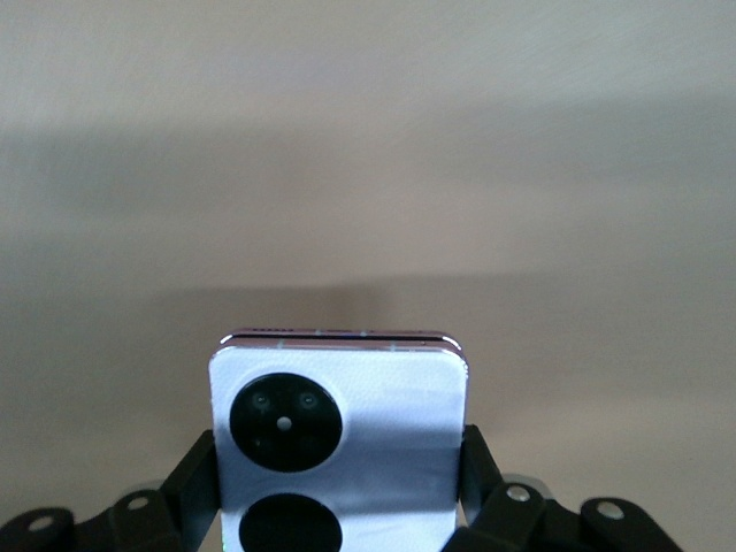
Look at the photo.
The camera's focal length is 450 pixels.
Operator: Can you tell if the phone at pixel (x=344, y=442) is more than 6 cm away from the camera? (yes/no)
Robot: Yes.
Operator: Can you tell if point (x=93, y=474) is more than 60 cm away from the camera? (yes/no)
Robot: No.
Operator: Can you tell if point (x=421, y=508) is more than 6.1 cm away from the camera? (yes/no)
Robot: Yes.
